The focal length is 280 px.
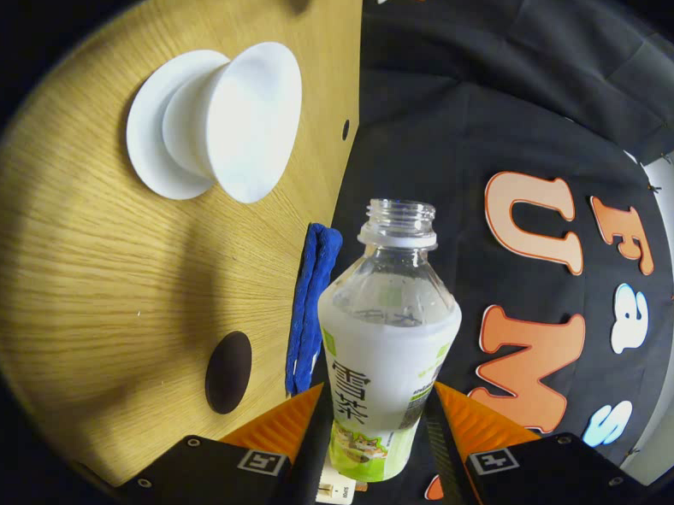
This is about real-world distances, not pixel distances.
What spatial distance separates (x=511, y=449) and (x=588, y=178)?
3.130 ft

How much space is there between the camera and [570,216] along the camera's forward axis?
0.53m

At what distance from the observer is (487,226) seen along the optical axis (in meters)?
0.54

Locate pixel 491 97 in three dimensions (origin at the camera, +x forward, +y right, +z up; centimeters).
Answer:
(63.7, 46.4, 57.7)

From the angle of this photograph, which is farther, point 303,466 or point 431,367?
point 431,367

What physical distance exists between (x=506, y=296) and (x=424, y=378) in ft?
1.71

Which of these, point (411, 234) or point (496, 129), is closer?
point (411, 234)

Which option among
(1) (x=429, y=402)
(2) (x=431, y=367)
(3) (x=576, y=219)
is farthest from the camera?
(3) (x=576, y=219)

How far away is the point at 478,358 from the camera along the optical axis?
1.516 feet

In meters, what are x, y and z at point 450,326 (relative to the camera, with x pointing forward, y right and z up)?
(0.085, 0.039, -0.029)

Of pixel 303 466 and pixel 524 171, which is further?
pixel 524 171

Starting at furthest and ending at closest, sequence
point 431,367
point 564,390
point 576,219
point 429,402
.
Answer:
point 576,219 > point 564,390 > point 429,402 > point 431,367

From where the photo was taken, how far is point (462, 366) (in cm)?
46.5

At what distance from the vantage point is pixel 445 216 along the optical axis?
559mm

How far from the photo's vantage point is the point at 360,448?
10.9 centimetres

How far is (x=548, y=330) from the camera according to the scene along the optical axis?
0.45 m

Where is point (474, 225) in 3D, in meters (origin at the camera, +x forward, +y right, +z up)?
(0.547, 0.301, 0.072)

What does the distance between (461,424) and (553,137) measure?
94.1cm

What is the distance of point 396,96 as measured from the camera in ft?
2.17

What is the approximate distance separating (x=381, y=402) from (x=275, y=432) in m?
0.05

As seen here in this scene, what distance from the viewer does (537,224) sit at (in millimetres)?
532

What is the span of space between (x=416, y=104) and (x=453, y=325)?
0.78 meters

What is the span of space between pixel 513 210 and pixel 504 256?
14.1 cm
